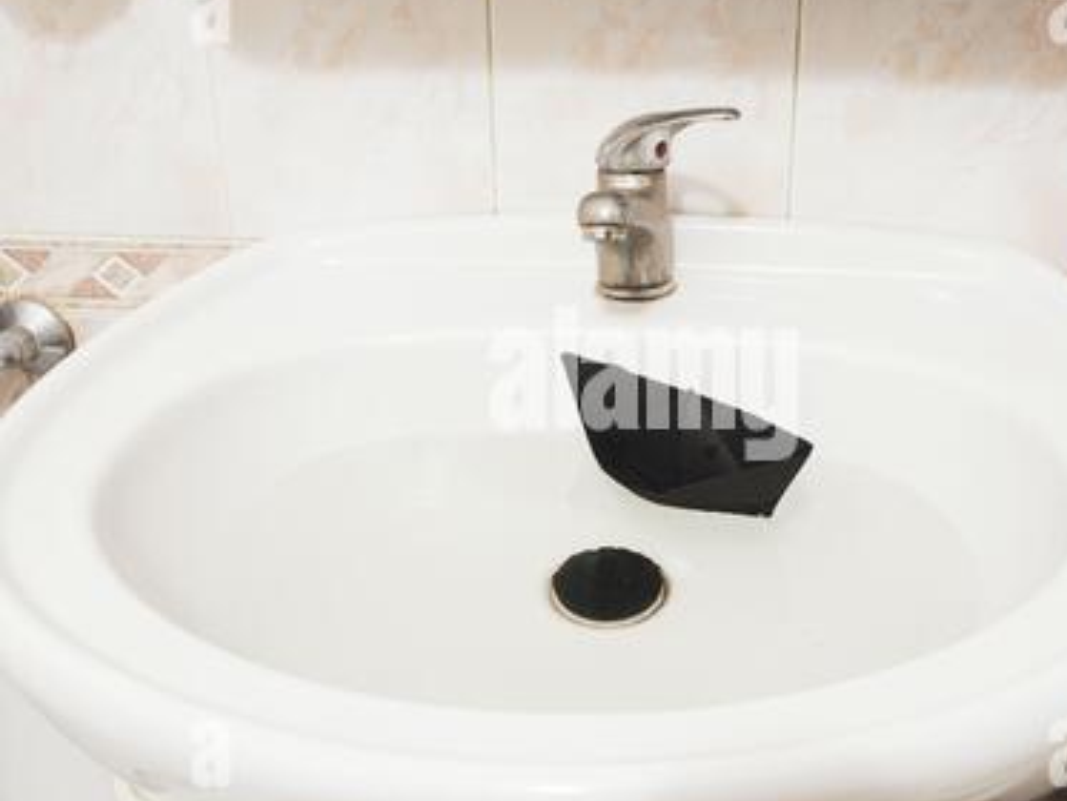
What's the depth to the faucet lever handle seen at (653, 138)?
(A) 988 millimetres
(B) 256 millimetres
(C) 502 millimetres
(A) 988 millimetres

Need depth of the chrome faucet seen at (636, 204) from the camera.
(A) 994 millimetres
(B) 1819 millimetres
(A) 994 millimetres

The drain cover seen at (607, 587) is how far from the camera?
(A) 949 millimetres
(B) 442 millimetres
(A) 949 millimetres

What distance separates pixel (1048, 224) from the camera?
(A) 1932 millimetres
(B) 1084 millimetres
(B) 1084 millimetres

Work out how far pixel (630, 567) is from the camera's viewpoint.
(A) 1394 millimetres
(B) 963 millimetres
(B) 963 millimetres

